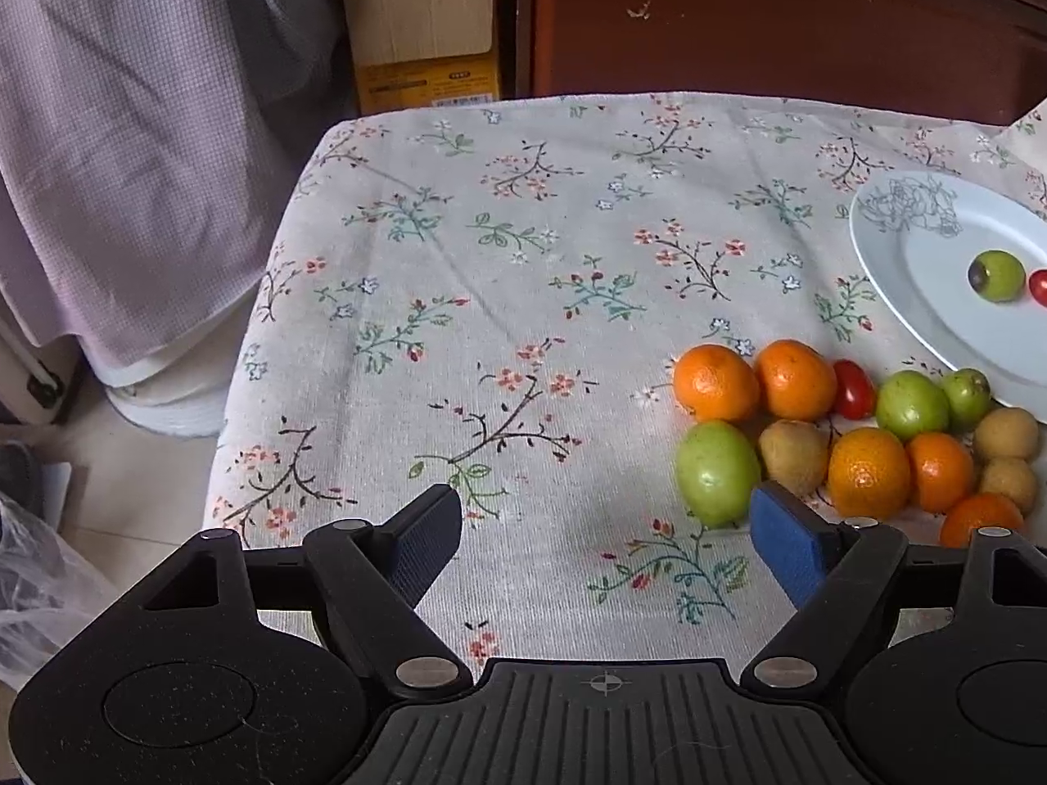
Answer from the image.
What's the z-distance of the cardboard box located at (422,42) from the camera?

44.2 centimeters

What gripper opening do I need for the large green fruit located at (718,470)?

2.7 centimeters

